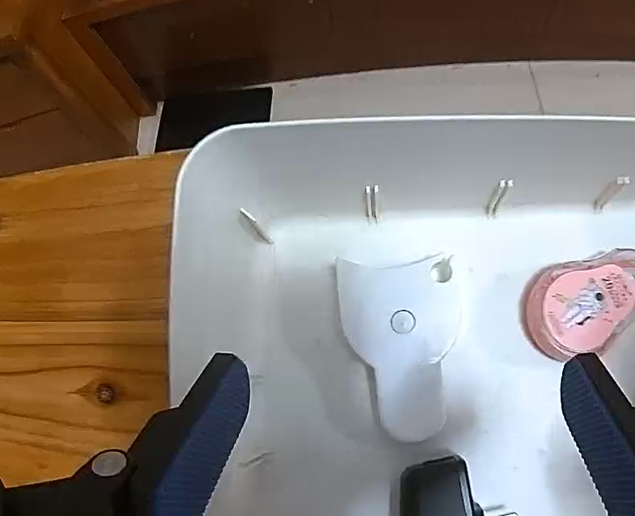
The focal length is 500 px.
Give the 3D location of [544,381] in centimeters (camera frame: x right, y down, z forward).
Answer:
(10.4, 5.9, 20.9)

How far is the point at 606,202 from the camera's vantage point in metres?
0.213

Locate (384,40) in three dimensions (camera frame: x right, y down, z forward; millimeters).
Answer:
(116, -405, 855)

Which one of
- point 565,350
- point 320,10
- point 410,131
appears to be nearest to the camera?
point 410,131

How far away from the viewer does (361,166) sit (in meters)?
0.189

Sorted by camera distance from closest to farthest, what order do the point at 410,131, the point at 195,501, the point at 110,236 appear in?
1. the point at 195,501
2. the point at 410,131
3. the point at 110,236

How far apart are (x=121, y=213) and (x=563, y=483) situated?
26.3 cm

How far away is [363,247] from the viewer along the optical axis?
0.770 feet

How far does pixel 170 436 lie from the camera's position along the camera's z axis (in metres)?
0.088

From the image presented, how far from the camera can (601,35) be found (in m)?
0.813

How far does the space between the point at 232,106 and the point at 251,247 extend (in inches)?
33.32

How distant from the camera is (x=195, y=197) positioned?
0.558 feet

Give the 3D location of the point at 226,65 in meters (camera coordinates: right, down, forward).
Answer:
(-0.188, -0.371, 0.916)

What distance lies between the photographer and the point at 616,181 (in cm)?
19.5

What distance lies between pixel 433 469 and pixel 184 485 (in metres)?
0.135

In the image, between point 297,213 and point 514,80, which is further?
point 514,80

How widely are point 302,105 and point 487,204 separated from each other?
0.819 m

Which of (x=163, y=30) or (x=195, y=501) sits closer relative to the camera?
(x=195, y=501)

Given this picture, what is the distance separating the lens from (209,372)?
0.108 meters

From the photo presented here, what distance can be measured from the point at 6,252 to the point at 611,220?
1.138ft

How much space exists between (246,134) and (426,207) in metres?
0.098

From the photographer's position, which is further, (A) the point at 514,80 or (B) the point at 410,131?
(A) the point at 514,80

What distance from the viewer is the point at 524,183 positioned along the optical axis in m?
0.201
